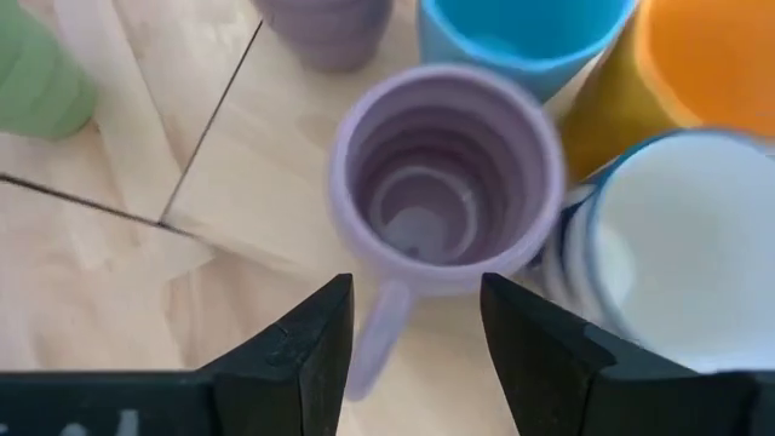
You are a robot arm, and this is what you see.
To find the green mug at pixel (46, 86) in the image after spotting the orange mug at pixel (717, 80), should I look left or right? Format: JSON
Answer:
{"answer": "left"}
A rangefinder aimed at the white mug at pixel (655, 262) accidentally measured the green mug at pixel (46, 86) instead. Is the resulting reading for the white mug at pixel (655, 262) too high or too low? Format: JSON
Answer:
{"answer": "too high"}
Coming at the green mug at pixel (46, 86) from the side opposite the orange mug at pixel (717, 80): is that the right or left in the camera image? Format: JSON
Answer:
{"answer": "left"}
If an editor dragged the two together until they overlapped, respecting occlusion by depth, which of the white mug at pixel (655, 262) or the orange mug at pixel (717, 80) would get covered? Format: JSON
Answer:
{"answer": "the orange mug"}
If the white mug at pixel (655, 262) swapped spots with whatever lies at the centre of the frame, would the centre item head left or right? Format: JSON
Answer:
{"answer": "right"}
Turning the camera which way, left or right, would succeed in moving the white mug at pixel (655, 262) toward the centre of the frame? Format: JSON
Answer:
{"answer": "right"}
